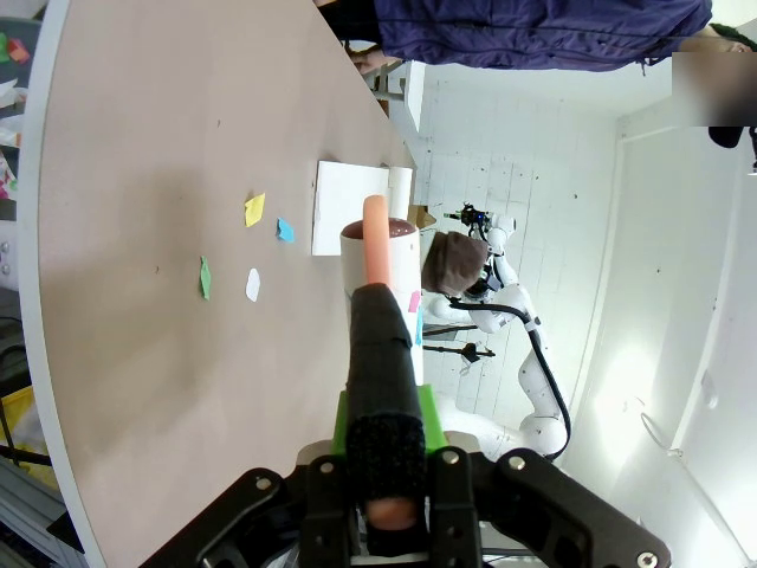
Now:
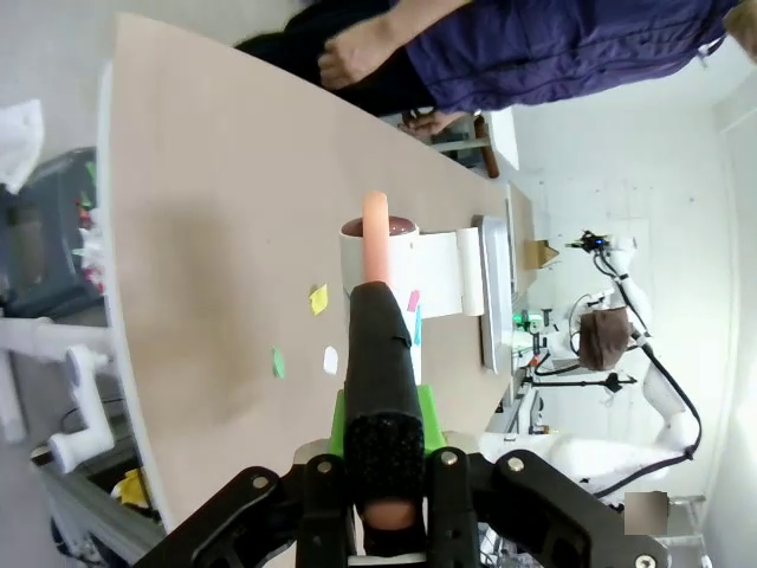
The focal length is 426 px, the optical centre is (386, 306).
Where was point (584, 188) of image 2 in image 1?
[471, 164]
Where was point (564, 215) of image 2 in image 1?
[444, 186]
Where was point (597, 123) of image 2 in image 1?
[498, 105]
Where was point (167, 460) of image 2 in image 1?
[71, 399]
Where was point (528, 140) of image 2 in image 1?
[425, 107]
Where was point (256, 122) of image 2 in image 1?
out of view
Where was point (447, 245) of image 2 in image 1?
[378, 181]
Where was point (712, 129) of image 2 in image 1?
[612, 136]
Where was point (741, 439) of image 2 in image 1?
[591, 425]
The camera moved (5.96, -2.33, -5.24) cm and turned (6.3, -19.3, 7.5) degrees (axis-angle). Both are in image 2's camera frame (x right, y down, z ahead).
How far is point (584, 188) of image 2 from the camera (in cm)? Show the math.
In image 1: (471, 164)
Lens distortion: too large to triangulate
Depth by eye: about 370.6 cm
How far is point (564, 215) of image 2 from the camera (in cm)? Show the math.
In image 1: (444, 186)
Lens distortion: too large to triangulate
Depth by eye: about 384.7 cm
